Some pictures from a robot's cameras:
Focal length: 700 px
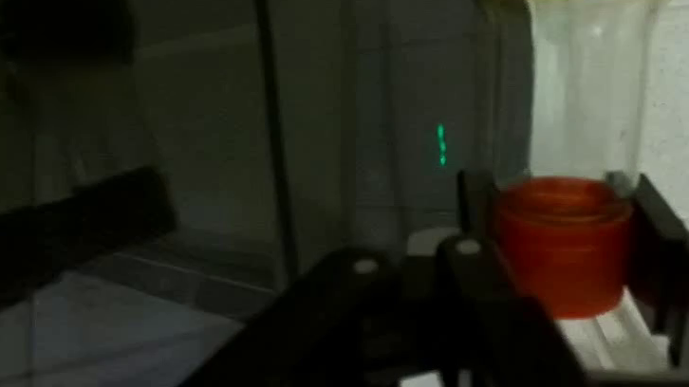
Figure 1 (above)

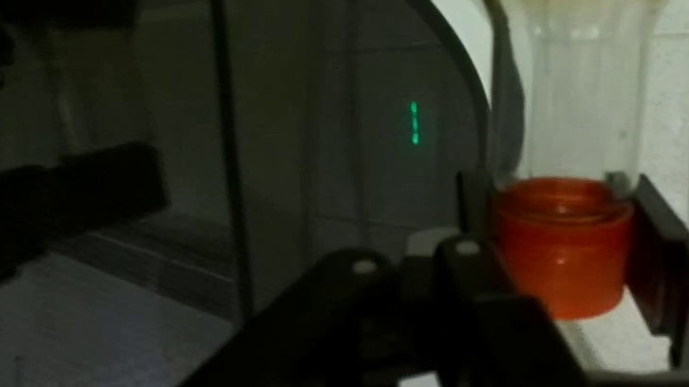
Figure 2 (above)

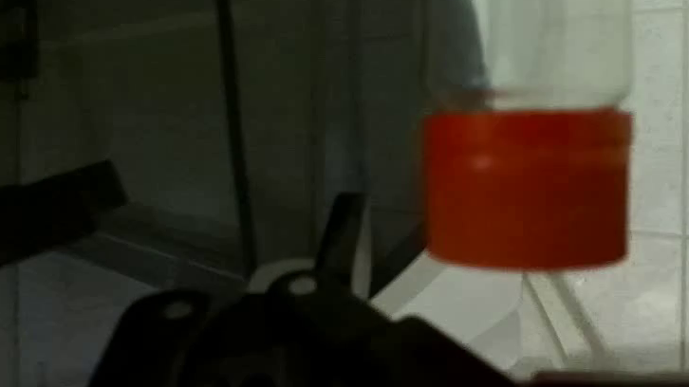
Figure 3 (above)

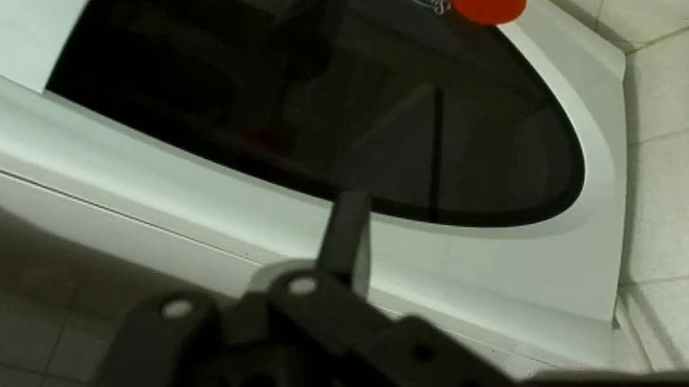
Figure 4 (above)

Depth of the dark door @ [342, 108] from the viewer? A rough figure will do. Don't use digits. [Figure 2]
Nine inches.
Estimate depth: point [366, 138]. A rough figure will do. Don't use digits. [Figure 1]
Nine inches.
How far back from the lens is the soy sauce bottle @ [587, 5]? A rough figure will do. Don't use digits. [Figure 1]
Five inches.
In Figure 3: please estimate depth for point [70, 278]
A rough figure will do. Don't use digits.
Seven inches.
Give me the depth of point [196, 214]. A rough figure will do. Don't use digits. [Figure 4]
Twelve inches.
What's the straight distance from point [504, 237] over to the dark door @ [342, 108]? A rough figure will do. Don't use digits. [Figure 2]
Four inches.
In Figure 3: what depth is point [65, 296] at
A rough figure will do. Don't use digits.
Seven inches.
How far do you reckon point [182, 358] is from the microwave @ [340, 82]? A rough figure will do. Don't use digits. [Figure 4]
Eleven inches.
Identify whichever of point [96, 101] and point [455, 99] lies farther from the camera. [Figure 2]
Point [455, 99].
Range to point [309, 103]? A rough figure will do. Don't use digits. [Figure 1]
Nine inches.
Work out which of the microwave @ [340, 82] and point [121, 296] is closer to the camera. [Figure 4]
The microwave @ [340, 82].
